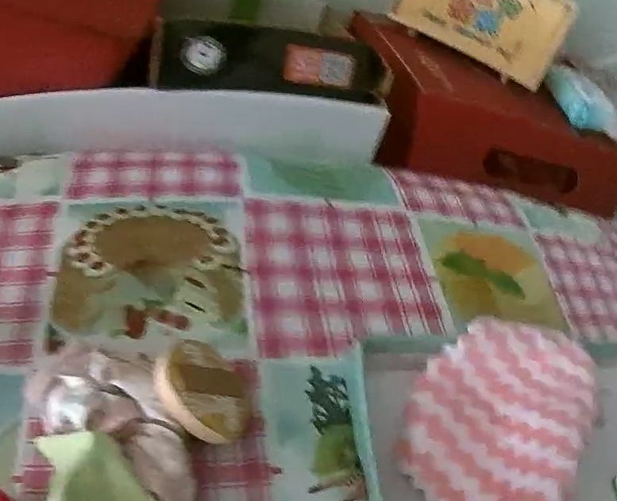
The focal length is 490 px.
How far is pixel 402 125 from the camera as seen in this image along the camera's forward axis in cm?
47.9

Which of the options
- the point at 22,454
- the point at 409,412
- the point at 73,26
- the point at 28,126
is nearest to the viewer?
the point at 22,454

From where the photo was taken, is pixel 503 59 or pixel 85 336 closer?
pixel 85 336

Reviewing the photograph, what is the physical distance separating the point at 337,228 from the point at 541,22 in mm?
387

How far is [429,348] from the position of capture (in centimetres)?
25.6

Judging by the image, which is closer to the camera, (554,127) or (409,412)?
(409,412)

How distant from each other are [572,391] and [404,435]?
10.4 centimetres

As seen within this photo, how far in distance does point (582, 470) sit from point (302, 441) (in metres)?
0.18

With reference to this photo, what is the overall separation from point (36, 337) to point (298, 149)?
0.26m

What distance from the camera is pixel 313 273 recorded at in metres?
0.30

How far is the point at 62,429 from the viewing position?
18.9cm

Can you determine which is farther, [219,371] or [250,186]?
[250,186]

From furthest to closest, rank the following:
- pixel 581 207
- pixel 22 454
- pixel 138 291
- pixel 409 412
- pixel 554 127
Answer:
1. pixel 581 207
2. pixel 554 127
3. pixel 138 291
4. pixel 409 412
5. pixel 22 454

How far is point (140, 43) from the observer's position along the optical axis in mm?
346

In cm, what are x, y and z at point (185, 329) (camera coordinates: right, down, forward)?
(-6.6, 4.1, 25.5)

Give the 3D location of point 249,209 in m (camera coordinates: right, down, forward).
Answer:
(-0.039, -0.028, 0.328)

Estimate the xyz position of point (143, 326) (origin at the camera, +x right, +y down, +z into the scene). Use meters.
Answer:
(-0.089, 0.039, 0.251)

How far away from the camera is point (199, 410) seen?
0.641ft

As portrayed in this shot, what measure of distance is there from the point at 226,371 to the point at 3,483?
0.406ft

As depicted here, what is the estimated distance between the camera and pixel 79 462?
0.16 metres

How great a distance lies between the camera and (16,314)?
239 mm

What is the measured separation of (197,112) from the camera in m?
0.38
